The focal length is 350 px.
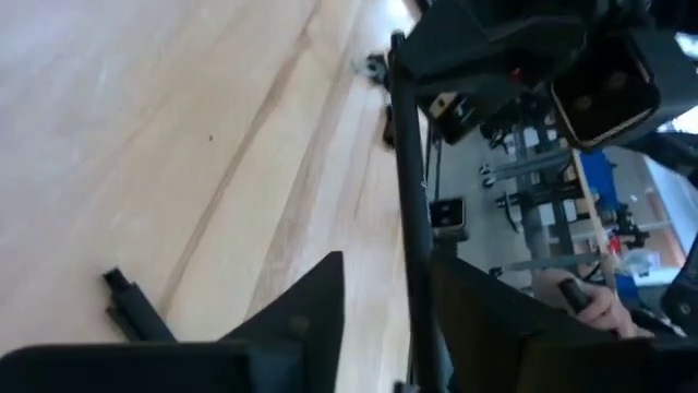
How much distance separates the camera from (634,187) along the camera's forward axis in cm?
375.8

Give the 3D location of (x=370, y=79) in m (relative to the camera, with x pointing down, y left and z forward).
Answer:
(-0.134, -0.020, 0.392)

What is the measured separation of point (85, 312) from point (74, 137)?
2.82 inches

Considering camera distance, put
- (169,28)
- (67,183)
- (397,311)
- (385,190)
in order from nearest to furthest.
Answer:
(67,183) → (169,28) → (397,311) → (385,190)

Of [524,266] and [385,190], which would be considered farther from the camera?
[524,266]

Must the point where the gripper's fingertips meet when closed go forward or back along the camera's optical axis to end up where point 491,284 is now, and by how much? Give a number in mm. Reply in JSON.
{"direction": "back", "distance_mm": 30}

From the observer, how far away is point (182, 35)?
202mm

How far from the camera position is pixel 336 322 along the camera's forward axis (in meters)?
0.085

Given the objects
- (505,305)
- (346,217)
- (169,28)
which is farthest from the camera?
(346,217)

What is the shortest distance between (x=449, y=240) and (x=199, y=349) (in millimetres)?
371

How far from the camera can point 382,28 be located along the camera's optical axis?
0.458 m

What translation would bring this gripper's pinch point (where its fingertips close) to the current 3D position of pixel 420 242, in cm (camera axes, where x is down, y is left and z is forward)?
(-0.5, -1.3, 1.0)

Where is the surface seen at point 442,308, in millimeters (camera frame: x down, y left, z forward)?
(29, -24, 94)

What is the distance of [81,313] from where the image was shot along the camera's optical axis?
0.134 meters

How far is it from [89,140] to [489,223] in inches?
161.94

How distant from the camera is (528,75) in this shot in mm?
180

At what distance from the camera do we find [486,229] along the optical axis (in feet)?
12.383

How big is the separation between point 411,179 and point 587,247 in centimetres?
405.7

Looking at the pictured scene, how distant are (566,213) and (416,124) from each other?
14.047 ft

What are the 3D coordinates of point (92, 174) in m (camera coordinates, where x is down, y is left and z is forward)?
(-0.011, 0.110, 0.148)

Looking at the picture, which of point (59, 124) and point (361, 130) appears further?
point (361, 130)

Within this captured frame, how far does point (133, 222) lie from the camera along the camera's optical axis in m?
0.157

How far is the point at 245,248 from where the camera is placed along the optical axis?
20.3 cm

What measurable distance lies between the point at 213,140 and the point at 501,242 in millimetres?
4371

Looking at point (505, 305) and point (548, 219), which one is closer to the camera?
point (505, 305)

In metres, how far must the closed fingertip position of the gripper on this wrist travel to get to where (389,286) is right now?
0.223

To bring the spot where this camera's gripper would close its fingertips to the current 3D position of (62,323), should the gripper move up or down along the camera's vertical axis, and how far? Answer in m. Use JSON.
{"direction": "down", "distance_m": 0.026}
